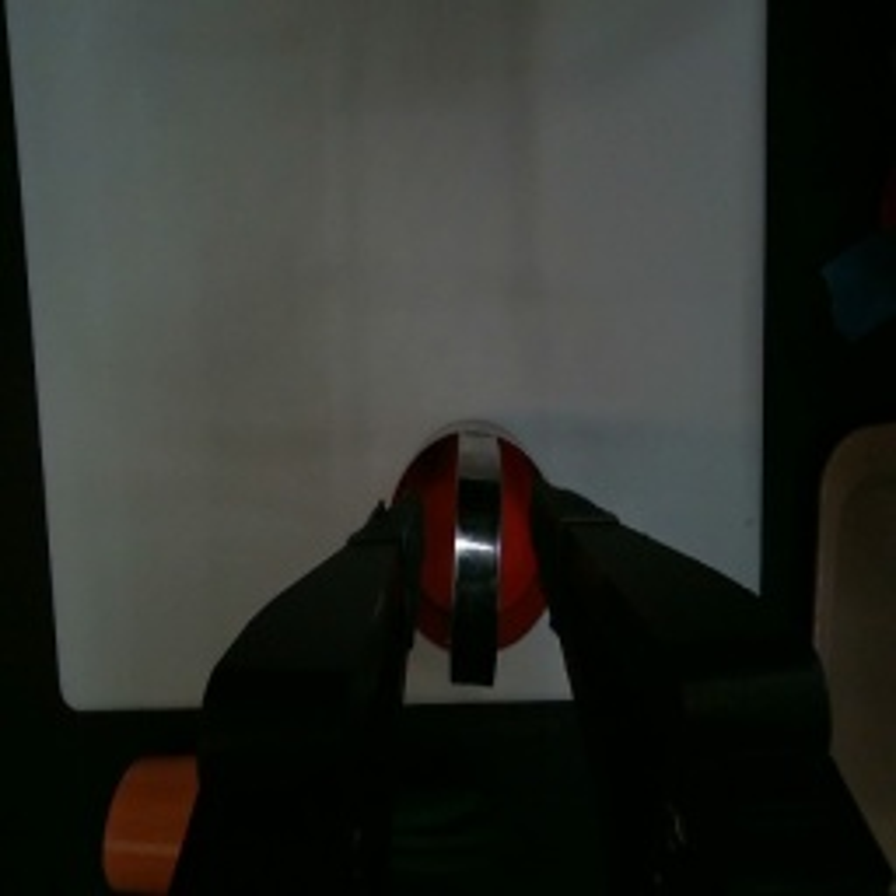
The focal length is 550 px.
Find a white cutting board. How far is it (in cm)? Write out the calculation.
Pixel: (278, 246)
Opposite edges: (36, 353), (761, 353)
Size in the image = 761 - 36 = 725 px
Real size: about 27.1 cm
Distance = focal length * real size / size in the image = 550 * 27.1 / 725 = 20.6 cm
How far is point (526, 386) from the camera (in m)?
0.20
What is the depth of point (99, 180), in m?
0.20
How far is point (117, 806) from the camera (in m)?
0.20
